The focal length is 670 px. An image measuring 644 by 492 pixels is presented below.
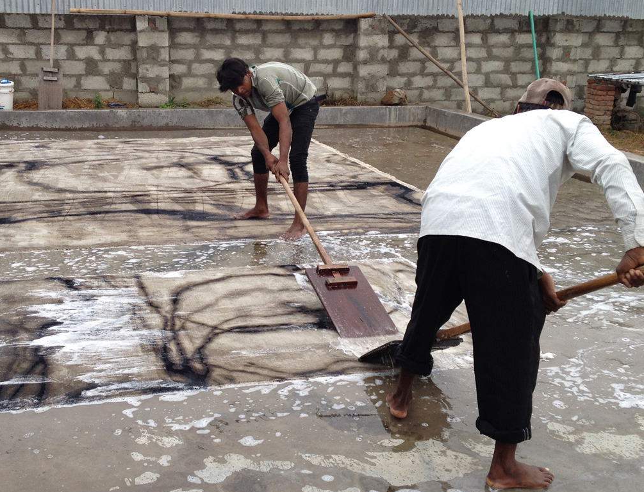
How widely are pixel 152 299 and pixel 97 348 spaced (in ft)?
1.87

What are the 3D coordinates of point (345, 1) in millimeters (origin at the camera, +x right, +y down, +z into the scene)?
(363, -3749, 10153)

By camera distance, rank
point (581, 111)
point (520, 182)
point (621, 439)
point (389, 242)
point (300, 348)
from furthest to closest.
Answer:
point (581, 111)
point (389, 242)
point (300, 348)
point (621, 439)
point (520, 182)

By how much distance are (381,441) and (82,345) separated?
1458 mm

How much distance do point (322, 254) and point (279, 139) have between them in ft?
4.25

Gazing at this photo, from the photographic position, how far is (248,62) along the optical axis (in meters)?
10.0

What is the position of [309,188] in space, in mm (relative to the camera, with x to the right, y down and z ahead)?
(-118, -524, 6067)

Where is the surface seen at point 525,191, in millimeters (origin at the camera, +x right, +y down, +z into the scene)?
(632, -169, 2094)

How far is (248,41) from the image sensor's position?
9.96 metres

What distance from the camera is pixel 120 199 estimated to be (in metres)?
5.47

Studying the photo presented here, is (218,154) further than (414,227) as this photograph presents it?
Yes

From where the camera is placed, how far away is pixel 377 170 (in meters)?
6.88

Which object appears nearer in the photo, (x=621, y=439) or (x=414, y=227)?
(x=621, y=439)

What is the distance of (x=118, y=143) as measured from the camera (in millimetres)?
7659

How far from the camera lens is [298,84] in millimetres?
4746

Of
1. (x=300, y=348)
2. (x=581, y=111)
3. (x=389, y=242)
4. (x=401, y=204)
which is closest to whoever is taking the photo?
(x=300, y=348)

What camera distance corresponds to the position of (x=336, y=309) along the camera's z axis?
3.42 metres

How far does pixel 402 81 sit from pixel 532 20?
228 centimetres

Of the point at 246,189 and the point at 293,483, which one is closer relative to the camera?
the point at 293,483

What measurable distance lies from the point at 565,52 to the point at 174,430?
33.6 ft

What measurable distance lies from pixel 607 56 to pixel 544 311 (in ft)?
33.6

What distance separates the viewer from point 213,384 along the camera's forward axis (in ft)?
9.22

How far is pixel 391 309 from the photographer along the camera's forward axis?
360 centimetres
